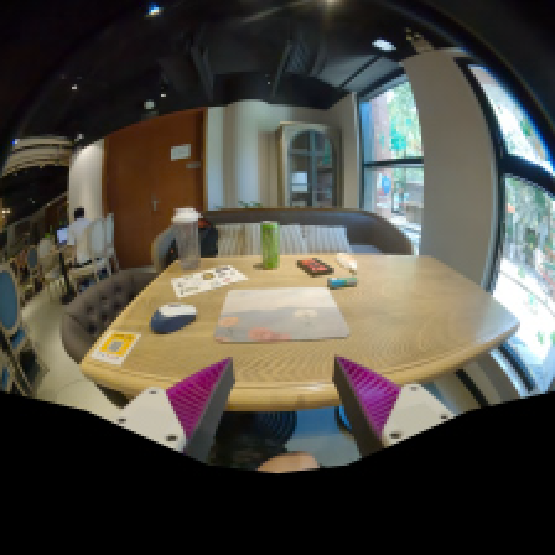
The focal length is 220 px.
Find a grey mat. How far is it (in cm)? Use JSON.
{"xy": [283, 313], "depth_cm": 46.2}
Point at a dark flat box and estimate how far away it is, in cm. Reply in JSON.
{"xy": [315, 266], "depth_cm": 68.8}
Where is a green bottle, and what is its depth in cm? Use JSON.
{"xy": [271, 244], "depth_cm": 68.5}
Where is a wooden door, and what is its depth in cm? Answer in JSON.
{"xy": [137, 179], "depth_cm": 262.1}
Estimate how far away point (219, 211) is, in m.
1.740
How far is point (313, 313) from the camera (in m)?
0.455
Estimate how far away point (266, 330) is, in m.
0.405
